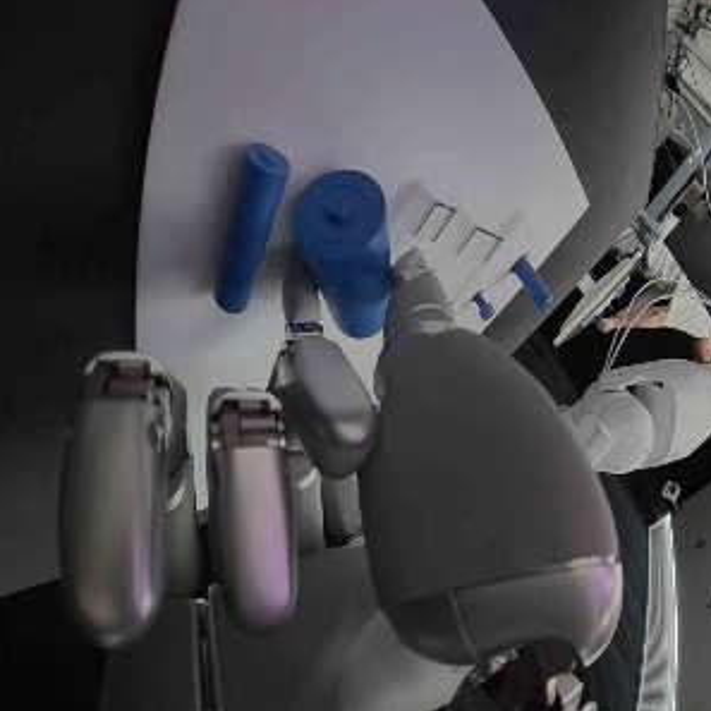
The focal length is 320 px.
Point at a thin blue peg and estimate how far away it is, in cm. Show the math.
Pixel: (247, 223)
Opposite edges: (231, 313), (270, 147)
Apparent size = √((270 − 231)² + (313 − 147)²) = 171 px
Actual size ≈ 5.1 cm
Distance from the camera = focal length × actual size / apparent size = 320 × 5.1 / 171 = 9.5 cm
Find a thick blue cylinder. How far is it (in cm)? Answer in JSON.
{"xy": [345, 245], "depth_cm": 10.4}
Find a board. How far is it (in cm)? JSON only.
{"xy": [357, 22], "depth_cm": 7.8}
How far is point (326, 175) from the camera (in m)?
0.11
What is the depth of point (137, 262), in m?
0.09
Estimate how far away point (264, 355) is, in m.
0.17
